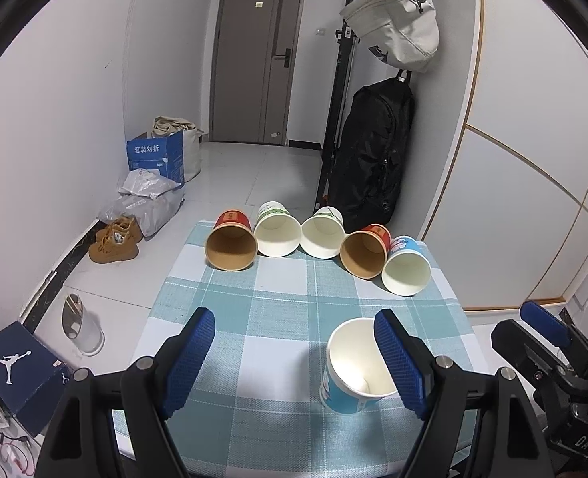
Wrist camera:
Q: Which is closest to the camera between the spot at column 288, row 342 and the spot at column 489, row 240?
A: spot at column 288, row 342
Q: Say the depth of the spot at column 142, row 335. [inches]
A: 8.9
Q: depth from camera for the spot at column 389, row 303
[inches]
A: 12.6
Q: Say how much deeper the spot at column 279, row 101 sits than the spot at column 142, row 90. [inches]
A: 46.5
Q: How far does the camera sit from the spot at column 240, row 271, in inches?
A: 13.5
